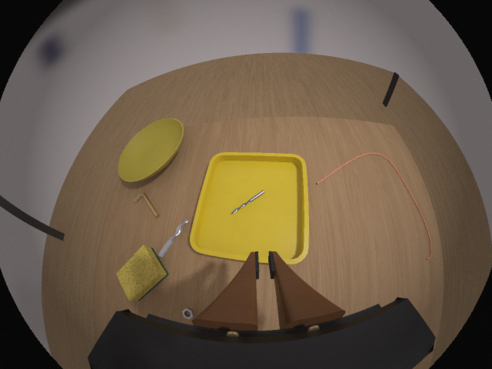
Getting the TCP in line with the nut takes 10.1 centimetres to the left and 14.7 centimetres down.
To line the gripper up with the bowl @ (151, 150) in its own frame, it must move 7.8 centimetres up.
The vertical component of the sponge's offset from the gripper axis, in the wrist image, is 9.8 centimetres down.
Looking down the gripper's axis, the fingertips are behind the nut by 1.5 centimetres.
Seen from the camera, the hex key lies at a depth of 27.3 centimetres.
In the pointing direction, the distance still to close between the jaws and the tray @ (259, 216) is 12.0 centimetres.
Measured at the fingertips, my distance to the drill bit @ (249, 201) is 13.6 centimetres.
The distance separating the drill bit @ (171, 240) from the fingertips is 17.9 centimetres.
